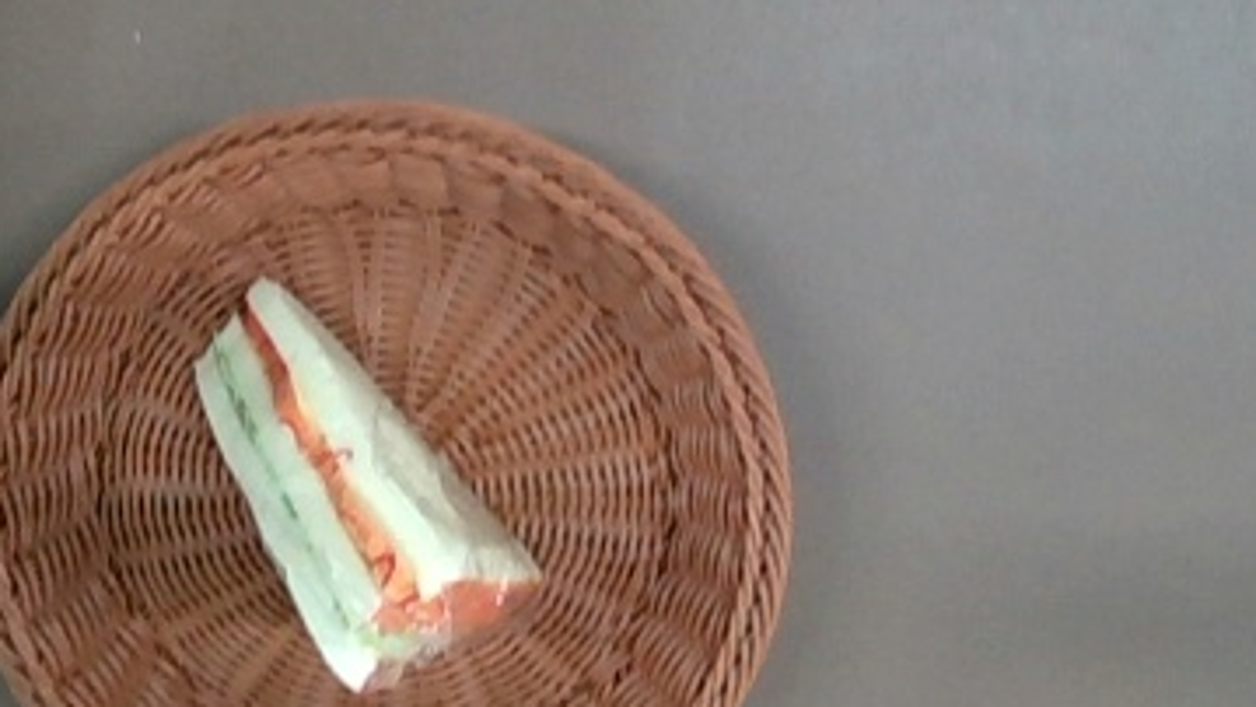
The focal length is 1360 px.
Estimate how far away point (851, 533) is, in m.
0.537
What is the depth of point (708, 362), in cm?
46.9
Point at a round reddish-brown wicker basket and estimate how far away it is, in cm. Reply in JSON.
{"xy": [530, 309], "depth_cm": 50.8}
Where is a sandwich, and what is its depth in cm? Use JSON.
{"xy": [397, 565], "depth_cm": 41.5}
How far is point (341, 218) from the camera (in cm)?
50.5
